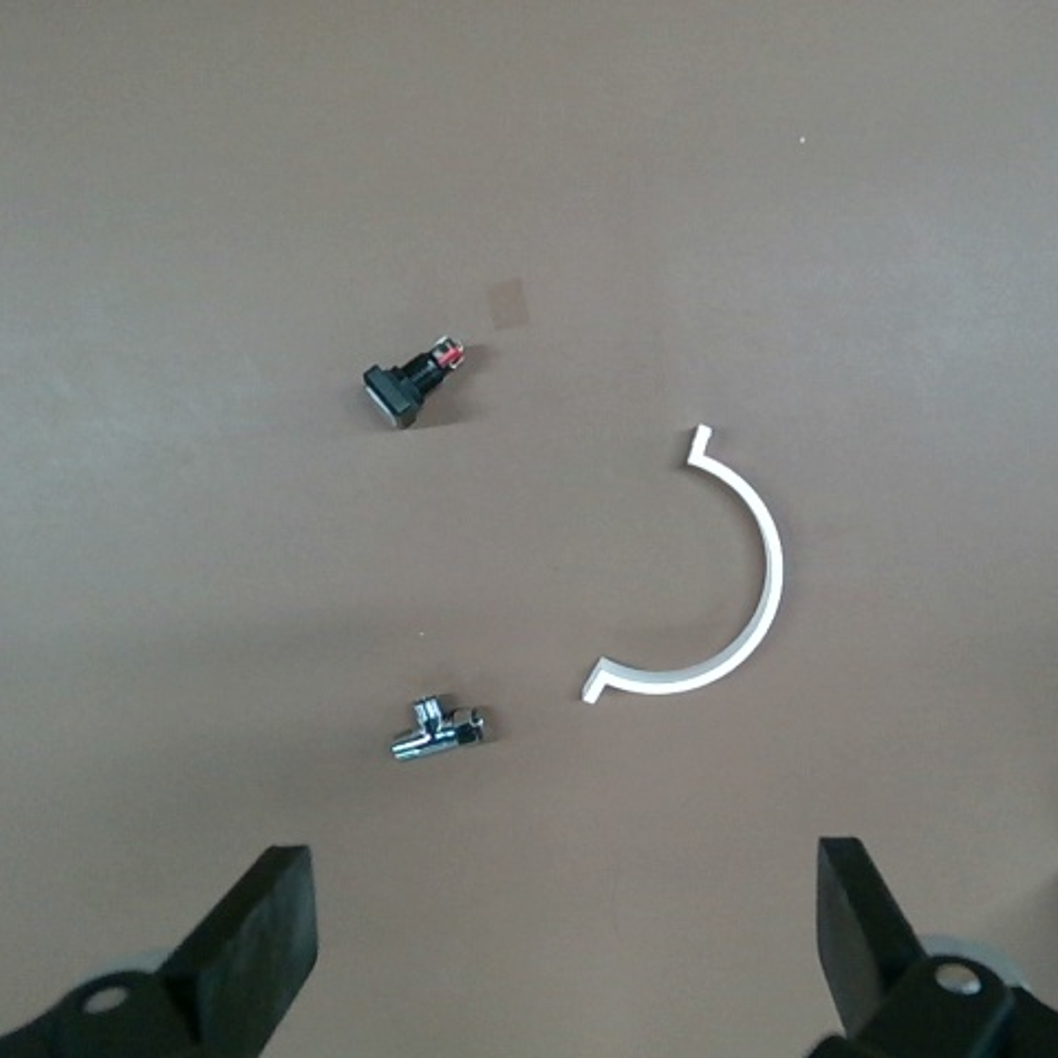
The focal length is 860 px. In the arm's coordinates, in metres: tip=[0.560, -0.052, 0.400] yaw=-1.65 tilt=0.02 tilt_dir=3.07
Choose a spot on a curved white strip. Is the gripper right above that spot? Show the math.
Curved white strip: at (609, 673)
Where the gripper would land: (609, 565)
Error right in the image ≈ -0.001 m
Error up in the image ≈ -0.068 m
Image right, in the arm's axes = (cos(yaw), sin(yaw)) = (cos(-1.65), sin(-1.65)) = (-0.079, -0.997)
Image up, in the arm's axes = (-sin(yaw), cos(yaw)) = (0.997, -0.079)
Move = error right × image right + error up × image up = -0.001 × (-0.079, -0.997) + (-0.068) × (0.997, -0.079) = (-0.068, 0.006) m
Target = tip + move = (0.560, -0.052) + (-0.068, 0.006) = (0.492, -0.046) m
Distance to move = √((-0.068)² + 0.006²) = 0.068 m
Lined up (within 0.02 m)? 0.068 ≥ 0.02, so no
